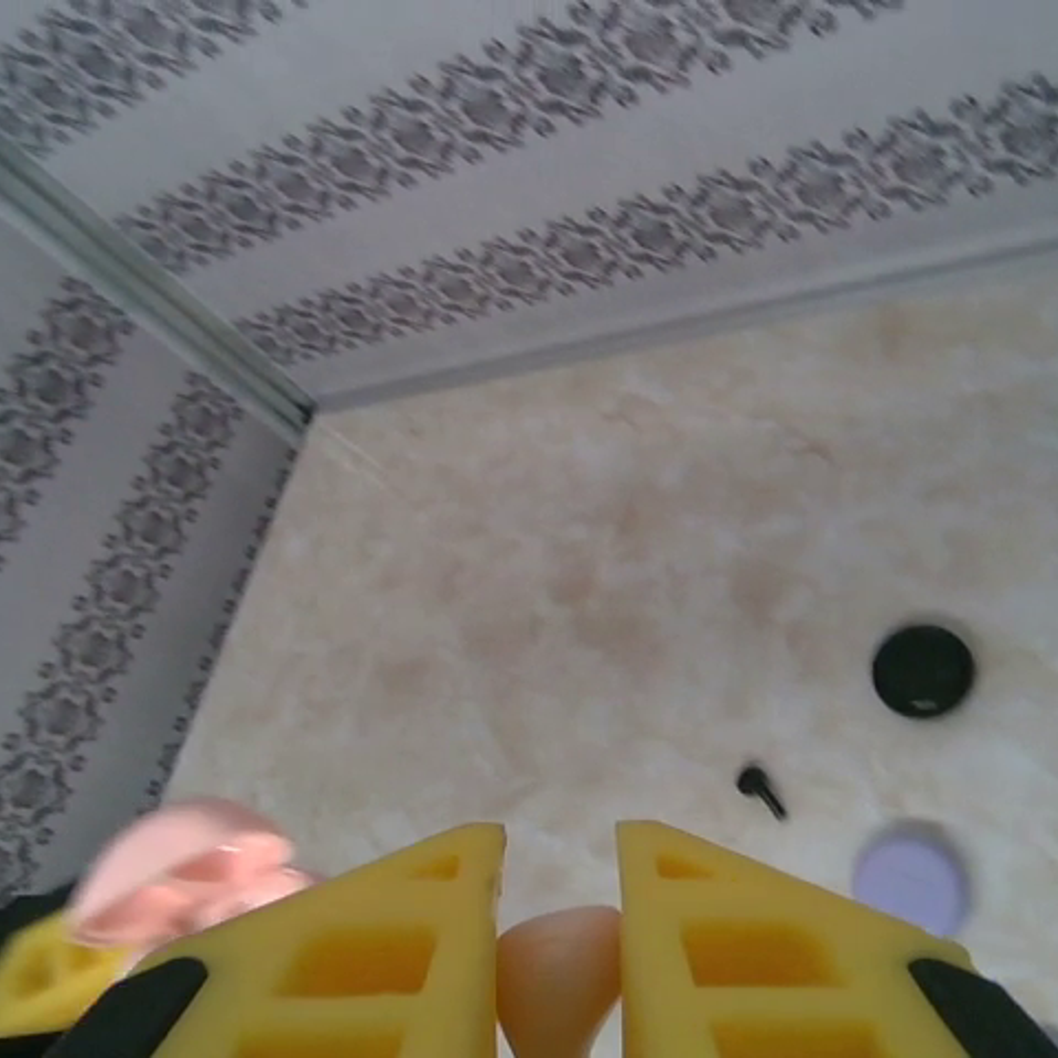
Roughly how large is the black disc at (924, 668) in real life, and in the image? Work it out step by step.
True size ~ 4.5 cm
Edges: (924, 627), (924, 717)
Size in the image = 717 - 627 = 90 px
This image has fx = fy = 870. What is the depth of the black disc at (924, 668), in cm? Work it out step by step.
Depth = focal length * true size / size in the image = 870 * 4.5 / 90 = 43.5 cm
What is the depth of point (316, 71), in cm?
56.0
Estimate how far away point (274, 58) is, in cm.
55.7
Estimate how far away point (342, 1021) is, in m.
0.058
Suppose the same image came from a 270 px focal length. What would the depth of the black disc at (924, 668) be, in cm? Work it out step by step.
Depth = focal length * true size / size in the image = 270 * 4.5 / 90 = 13.5 cm
